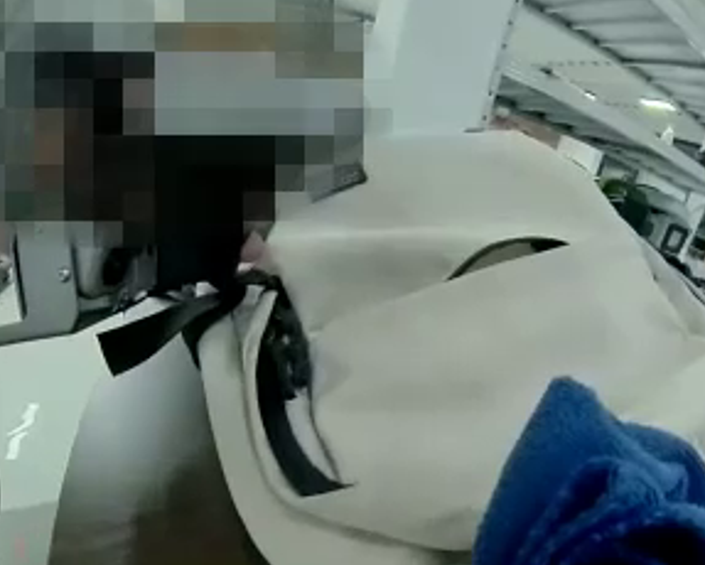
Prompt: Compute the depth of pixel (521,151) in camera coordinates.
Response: 290 millimeters.

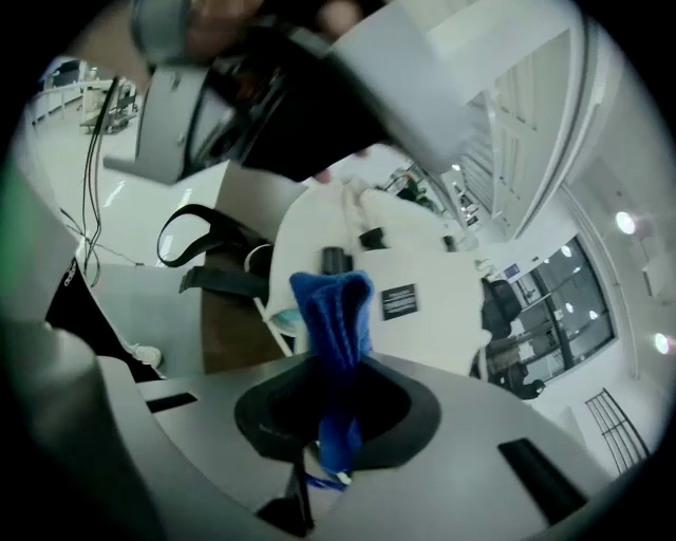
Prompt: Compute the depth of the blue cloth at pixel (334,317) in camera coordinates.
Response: 85 millimeters.

